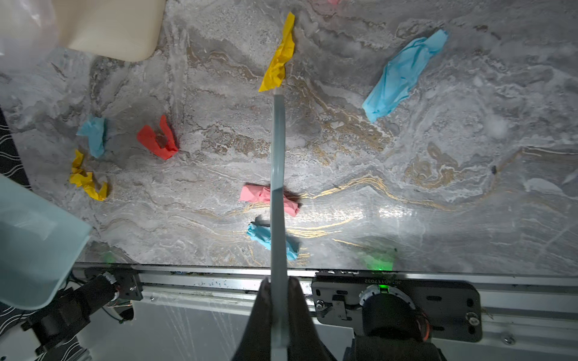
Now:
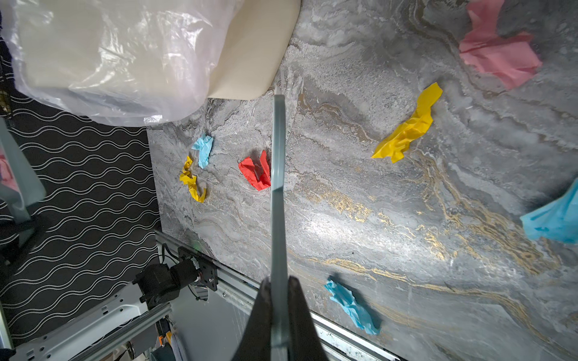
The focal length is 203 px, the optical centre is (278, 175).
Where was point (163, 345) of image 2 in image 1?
out of view
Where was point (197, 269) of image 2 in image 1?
[113, 283]
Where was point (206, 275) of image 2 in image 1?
[126, 286]
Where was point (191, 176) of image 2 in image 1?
[85, 174]
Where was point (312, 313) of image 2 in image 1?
[243, 269]
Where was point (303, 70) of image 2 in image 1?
[186, 22]
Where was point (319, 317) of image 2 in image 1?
[249, 269]
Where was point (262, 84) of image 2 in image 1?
[144, 39]
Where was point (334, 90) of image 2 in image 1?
[217, 37]
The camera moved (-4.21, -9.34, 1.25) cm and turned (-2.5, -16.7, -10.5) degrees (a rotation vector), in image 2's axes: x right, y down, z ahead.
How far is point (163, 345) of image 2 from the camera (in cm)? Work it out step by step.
In image 1: out of view, so can't triangulate
Estimated depth ≈ 81.2 cm
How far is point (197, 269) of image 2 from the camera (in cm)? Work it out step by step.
In image 1: (113, 283)
Lens distortion: small, but non-square pixels can throw off triangulation
Estimated depth ≈ 58.2 cm
